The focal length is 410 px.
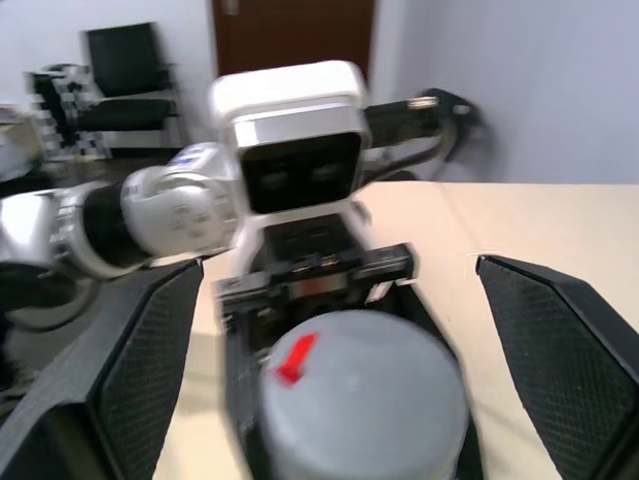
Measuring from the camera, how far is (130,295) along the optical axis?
72 mm

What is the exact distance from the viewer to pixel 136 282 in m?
0.077

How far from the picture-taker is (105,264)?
0.819 feet

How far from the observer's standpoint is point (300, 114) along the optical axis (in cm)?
12.2

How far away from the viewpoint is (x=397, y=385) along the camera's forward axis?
83 mm

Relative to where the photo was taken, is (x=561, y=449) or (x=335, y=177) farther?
(x=335, y=177)

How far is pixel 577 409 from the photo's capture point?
0.068 meters

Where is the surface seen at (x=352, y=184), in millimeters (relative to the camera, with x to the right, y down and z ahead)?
(12, -21, 150)

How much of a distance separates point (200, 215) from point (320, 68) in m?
0.128

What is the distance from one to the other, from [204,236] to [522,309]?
0.190m

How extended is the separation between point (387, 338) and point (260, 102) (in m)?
0.076

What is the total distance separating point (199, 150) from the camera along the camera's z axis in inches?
9.46

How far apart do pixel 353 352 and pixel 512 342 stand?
3.4 cm

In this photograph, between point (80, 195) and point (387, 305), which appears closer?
point (387, 305)

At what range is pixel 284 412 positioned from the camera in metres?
0.079

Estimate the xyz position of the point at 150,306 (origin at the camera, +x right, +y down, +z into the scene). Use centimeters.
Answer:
(-3.0, 1.2, 7.1)

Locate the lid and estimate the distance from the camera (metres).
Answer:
(362, 403), 0.079 metres

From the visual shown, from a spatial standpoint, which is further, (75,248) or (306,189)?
(75,248)
